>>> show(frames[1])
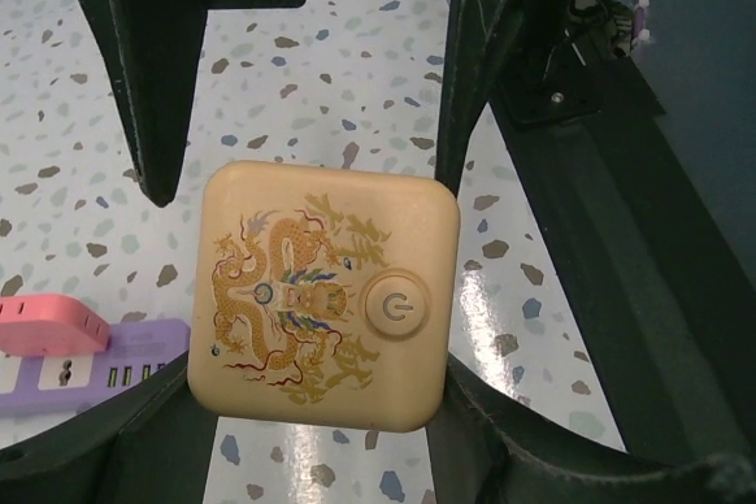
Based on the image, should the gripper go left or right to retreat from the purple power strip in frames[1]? right
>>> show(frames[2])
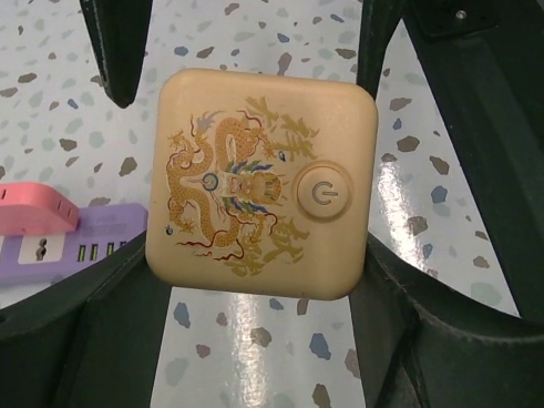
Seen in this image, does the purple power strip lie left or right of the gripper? left
